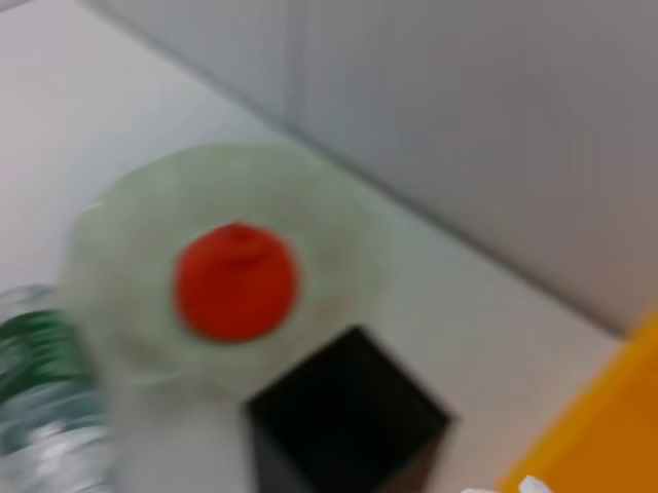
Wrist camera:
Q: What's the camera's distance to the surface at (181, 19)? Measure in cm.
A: 63.2cm
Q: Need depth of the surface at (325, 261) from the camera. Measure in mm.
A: 476mm
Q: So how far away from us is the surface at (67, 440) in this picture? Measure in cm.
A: 34.0cm
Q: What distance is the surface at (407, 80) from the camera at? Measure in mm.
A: 464mm
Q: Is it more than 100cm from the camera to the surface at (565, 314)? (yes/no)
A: no
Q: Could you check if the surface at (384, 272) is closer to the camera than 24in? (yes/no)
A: yes
